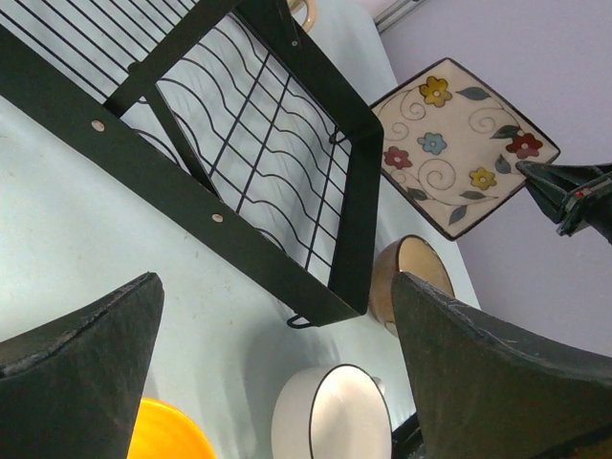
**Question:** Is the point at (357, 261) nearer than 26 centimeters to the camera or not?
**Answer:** nope

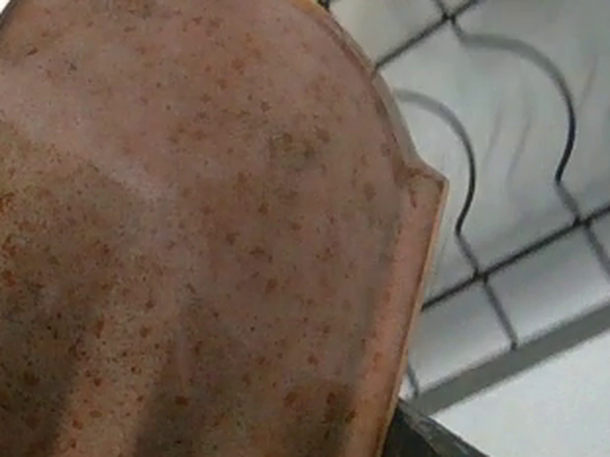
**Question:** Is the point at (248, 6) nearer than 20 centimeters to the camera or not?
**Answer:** yep

